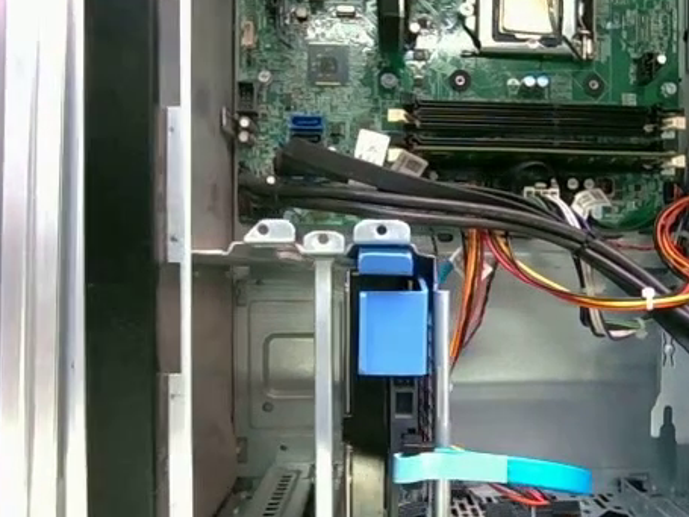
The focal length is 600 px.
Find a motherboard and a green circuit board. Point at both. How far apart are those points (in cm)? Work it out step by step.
Motherboard: at (505, 47), depth: about 32.6 cm
Green circuit board: at (303, 41), depth: about 32.3 cm
Gap in the image plane: about 10.9 cm
Depth gap = 32.6 - 32.3 = 0.3 cm
Distance = sqrt(gap in the image plane^2 + depth gap^2) = sqrt(10.9^2 + 0.3^2) = 10.9 cm
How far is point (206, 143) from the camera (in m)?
0.265
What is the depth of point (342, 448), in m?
0.191
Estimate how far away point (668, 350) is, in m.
0.295
